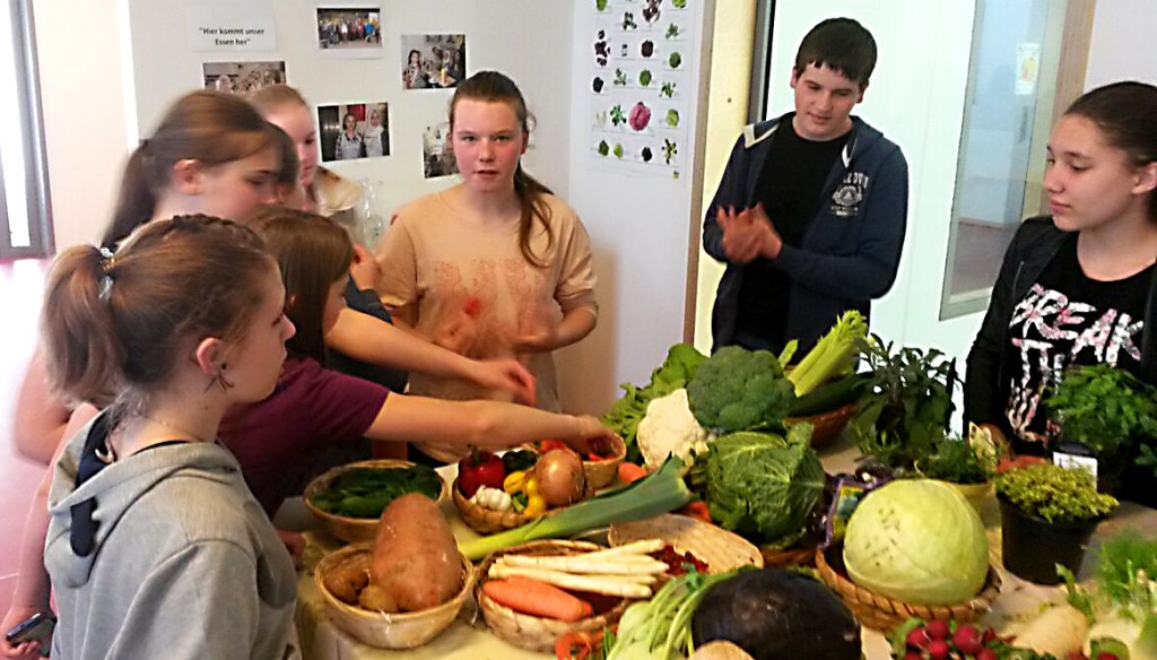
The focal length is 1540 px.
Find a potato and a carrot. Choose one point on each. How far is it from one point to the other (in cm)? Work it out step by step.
Potato: pixel (416, 554), depth ≈ 215.4 cm
Carrot: pixel (537, 599), depth ≈ 214.0 cm
Difference across the image ≈ 18.1 cm
Depth difference = 215.4 − 214.0 = 1.4 cm
Straight-line distance = √(difference across the image² + depth difference²) = √(18.1² + 1.4²) = 18.2 cm
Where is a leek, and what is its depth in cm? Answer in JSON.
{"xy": [594, 511], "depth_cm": 235.6}
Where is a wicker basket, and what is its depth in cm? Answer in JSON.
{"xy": [895, 608], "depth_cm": 212.4}
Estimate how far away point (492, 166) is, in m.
3.406
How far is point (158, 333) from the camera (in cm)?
205.0
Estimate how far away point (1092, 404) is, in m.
2.425
